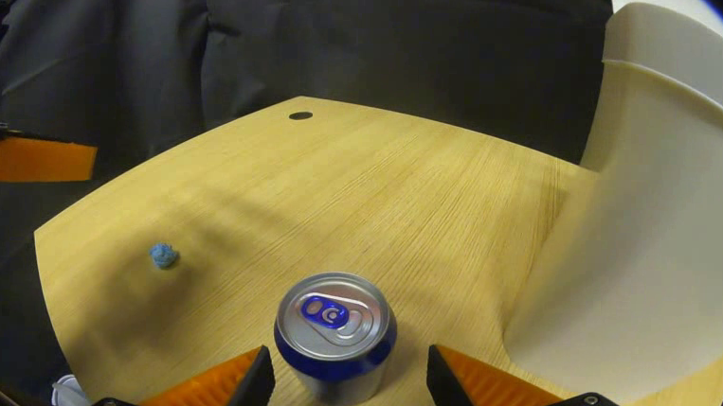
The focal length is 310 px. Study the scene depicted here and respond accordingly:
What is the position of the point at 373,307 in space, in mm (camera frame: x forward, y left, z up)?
(135, -6, -55)

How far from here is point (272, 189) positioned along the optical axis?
408 mm

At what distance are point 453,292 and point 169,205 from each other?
396 mm

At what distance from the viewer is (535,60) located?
40.0 cm

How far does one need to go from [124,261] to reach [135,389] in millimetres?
192

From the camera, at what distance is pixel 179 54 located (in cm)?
62.7

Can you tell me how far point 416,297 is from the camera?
0.264m

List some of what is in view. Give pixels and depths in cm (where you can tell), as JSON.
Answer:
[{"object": "pop can", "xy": [335, 337], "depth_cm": 12.3}, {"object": "table", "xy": [400, 189], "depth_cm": 40.5}, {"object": "white garbage bin", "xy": [646, 274]}]

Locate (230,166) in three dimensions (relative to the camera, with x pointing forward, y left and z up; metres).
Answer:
(0.465, 0.214, 0.072)

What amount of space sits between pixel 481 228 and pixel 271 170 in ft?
1.028

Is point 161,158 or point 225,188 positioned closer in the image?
point 225,188

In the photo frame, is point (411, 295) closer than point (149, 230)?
Yes

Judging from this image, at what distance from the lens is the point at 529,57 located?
403mm

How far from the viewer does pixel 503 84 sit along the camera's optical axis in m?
0.466

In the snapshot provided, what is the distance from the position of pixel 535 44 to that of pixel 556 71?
0.203 feet

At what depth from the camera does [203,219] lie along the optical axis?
13.98 inches

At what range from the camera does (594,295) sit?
0.125m

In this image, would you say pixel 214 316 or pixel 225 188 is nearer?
pixel 214 316
